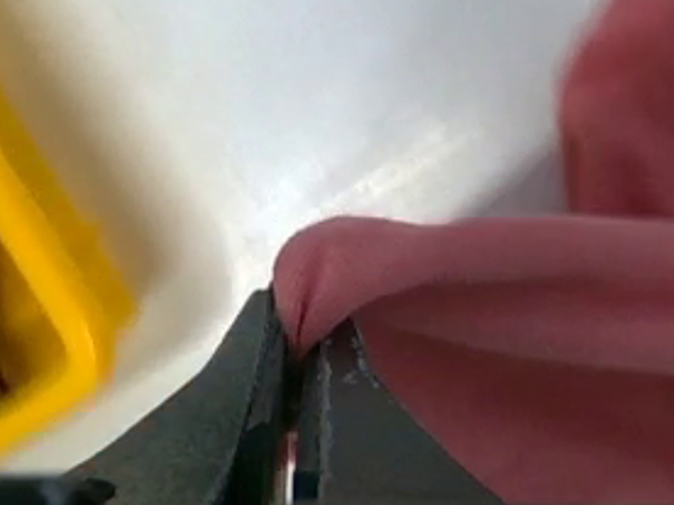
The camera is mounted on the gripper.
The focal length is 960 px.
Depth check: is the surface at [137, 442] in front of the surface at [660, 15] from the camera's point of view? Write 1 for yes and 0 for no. 1
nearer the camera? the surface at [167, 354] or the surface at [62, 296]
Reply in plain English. The nearer one is the surface at [62, 296].
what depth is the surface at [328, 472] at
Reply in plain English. 8 cm from the camera.
